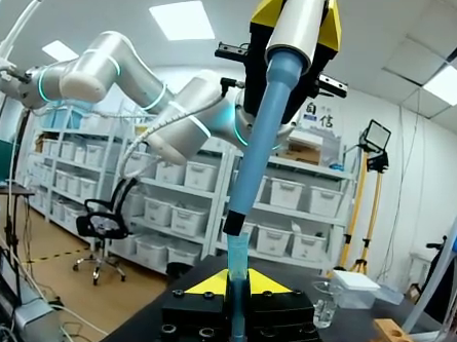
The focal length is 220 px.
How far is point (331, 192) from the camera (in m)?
1.755
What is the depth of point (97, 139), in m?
2.493
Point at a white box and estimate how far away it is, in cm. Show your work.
Location: (287, 191)
Edges: (271, 190), (300, 197)
Size in the image = sqrt((300 - 271)^2 + (197 - 190)^2) = 30 px
Actual size: about 25.9 cm
Distance from the camera = focal length * actual size / size in the image = 220 * 25.9 / 30 = 189.9 cm
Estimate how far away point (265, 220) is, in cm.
211.9
